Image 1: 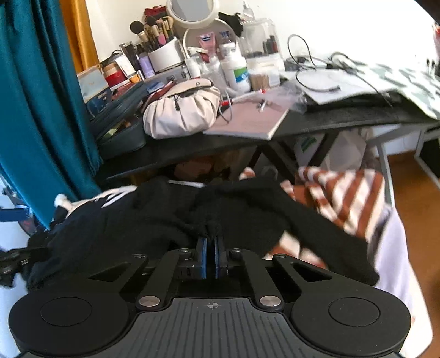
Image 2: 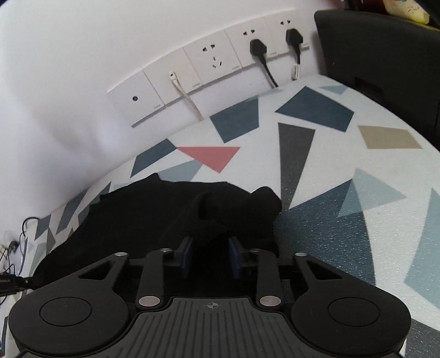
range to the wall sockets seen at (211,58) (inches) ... 13
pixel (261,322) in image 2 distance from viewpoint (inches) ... 2
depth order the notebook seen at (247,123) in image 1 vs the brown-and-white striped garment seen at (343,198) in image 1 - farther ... notebook
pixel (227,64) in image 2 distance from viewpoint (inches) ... 13
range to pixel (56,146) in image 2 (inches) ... 14
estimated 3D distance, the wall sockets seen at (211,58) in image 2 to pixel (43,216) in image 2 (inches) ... 24
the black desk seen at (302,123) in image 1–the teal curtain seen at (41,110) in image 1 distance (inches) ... 23
